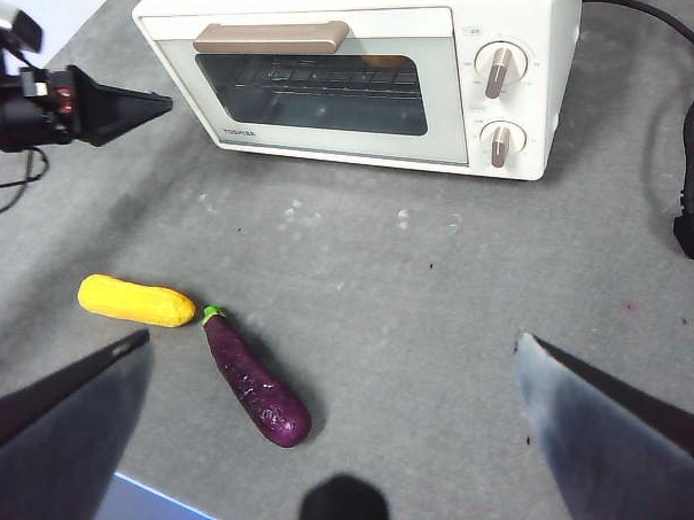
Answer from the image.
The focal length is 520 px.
[request] To wedge a folded napkin into the gap between the yellow corn cob and the purple eggplant, which side of the yellow corn cob should it go against, from the camera's view: left or right? Return JSON.
[reply] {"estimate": "right"}
[request] Relative to the yellow corn cob, is steering to the left a move toward or away from it? Return JSON.
[reply] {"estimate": "toward"}
